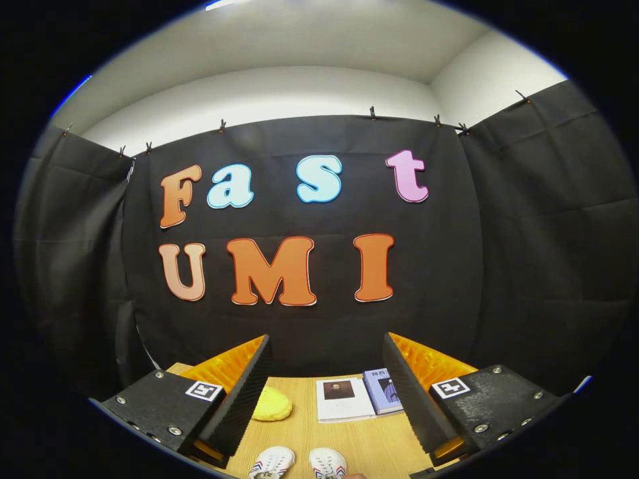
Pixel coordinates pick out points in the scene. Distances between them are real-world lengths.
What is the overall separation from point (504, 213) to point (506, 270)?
0.948 ft

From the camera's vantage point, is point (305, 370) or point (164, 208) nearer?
point (305, 370)

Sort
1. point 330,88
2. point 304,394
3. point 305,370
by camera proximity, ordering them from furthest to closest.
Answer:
point 330,88
point 305,370
point 304,394

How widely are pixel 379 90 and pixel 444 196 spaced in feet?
3.24

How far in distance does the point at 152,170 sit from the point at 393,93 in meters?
1.64

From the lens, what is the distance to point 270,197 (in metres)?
0.87

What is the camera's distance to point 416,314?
0.79 meters

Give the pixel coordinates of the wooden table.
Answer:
[303, 432]

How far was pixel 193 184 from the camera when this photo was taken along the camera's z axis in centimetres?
91.9

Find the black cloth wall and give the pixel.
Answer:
[522, 266]

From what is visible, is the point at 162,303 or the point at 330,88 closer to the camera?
the point at 162,303

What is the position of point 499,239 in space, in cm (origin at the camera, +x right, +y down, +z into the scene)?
(79.8, -1.3, 73.0)

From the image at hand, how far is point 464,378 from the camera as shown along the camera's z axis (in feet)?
0.18

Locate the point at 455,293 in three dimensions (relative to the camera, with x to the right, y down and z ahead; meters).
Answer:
(0.588, 0.265, 0.786)

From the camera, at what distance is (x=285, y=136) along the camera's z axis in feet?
2.98

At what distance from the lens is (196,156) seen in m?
0.94

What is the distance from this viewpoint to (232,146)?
92.3cm

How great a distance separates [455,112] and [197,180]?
1.66 meters

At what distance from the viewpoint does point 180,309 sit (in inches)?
33.61
